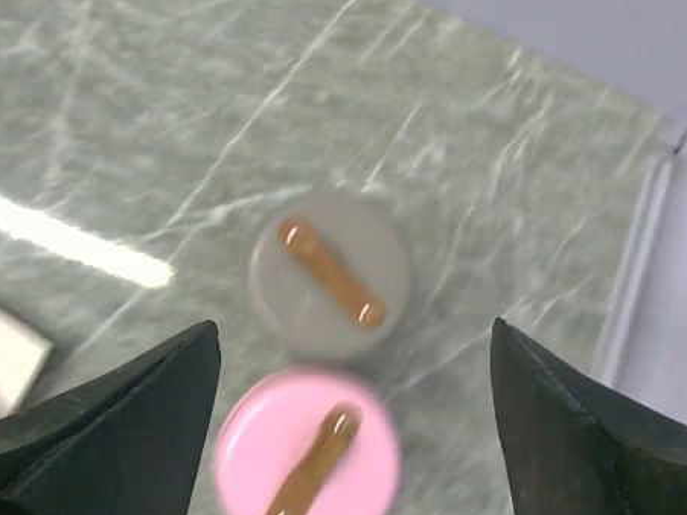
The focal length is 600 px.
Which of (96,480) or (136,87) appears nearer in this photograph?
(96,480)

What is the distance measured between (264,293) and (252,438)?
0.271ft

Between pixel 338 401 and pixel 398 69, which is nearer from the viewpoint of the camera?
pixel 338 401

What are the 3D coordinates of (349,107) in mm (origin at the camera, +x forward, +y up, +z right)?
(556, 139, 6)

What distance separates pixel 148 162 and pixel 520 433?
0.47 m

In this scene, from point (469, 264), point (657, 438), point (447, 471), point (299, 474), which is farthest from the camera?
point (469, 264)

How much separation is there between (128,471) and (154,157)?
463 mm

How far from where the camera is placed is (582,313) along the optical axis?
55.1cm

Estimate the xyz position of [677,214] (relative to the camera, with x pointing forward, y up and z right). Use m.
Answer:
(0.580, 0.043, 0.333)

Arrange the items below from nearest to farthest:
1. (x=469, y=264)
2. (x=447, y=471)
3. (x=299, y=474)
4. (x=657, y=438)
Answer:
1. (x=657, y=438)
2. (x=299, y=474)
3. (x=447, y=471)
4. (x=469, y=264)

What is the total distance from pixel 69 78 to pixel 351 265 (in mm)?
338

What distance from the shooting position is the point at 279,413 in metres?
0.34

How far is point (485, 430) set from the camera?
1.708 ft

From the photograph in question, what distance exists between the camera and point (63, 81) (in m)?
0.53

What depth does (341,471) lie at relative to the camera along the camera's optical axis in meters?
0.34

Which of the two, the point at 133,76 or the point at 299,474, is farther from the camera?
the point at 133,76

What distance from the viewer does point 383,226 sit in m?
0.37

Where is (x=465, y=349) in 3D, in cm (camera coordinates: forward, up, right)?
(53.1, -8.2, 10.9)

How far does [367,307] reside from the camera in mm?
355

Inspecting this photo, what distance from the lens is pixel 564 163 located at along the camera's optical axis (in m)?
0.57

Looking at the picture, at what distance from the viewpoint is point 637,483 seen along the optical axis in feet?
0.21

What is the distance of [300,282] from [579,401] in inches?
10.75

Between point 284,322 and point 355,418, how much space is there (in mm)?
70
